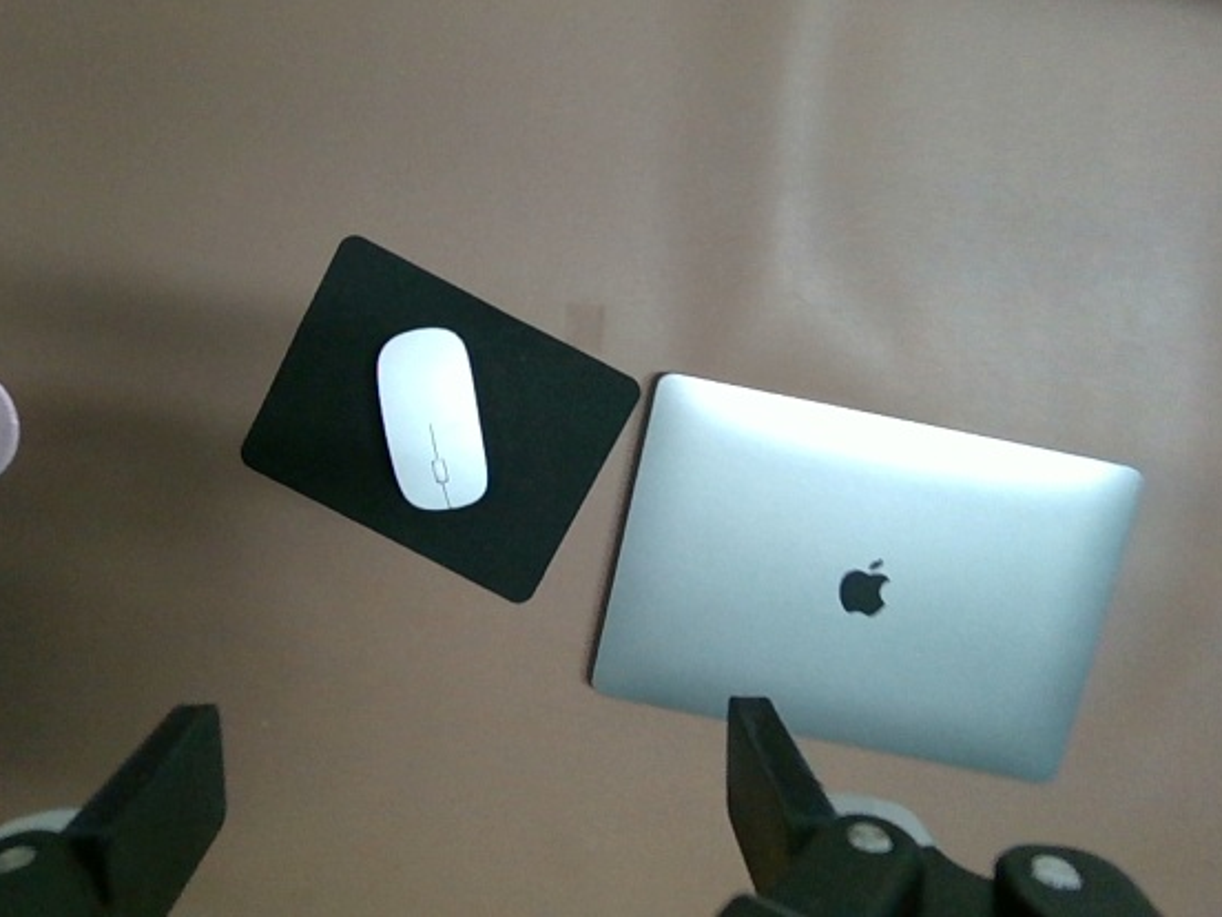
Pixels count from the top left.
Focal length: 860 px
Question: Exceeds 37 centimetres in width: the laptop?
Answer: no

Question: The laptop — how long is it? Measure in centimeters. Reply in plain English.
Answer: 30.2 centimetres or so.

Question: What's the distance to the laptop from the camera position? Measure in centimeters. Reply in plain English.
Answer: 53.0 centimetres from the camera.

